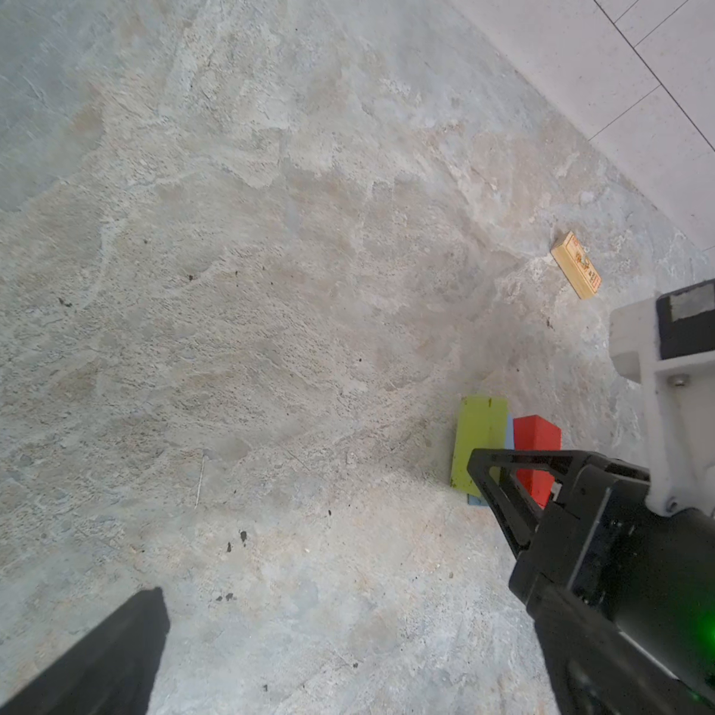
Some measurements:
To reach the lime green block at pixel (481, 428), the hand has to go right.
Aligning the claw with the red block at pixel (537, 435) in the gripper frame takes 13.7 cm to the right and 7.6 cm down.
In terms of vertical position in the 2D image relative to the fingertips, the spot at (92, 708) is further down.
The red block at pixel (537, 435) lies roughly 23.8 cm from the fingertips.
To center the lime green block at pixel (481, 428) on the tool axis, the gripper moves 8.9 cm to the right and 6.0 cm down.
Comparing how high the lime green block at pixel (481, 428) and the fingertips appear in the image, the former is higher.
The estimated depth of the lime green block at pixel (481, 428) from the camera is 26.9 cm.
